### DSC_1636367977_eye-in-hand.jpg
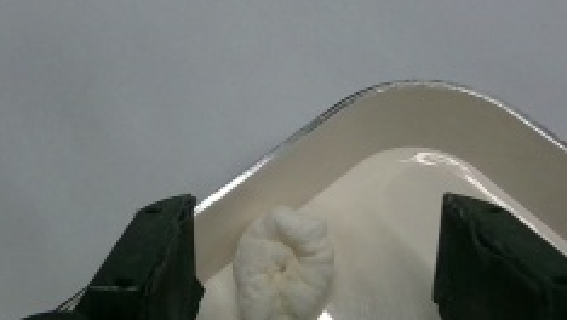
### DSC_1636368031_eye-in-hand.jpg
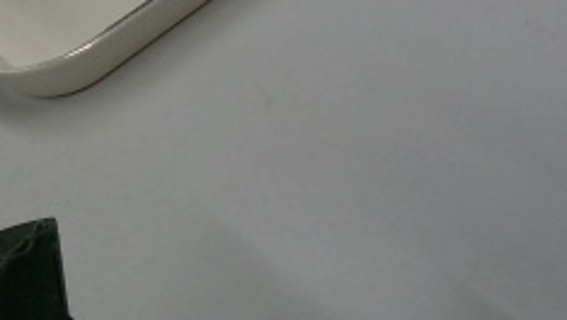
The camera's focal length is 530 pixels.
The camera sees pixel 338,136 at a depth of 15cm.
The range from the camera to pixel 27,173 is 16cm.
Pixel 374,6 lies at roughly 19cm from the camera.
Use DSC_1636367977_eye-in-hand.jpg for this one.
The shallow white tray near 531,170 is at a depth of 12cm.
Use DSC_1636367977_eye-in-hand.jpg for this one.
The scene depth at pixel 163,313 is 7cm.
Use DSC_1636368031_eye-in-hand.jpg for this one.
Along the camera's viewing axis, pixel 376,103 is 16cm out.
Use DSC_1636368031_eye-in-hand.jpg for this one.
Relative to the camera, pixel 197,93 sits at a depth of 17cm.
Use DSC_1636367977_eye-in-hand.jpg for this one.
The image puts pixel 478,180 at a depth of 13cm.
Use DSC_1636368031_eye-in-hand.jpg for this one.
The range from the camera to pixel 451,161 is 14cm.
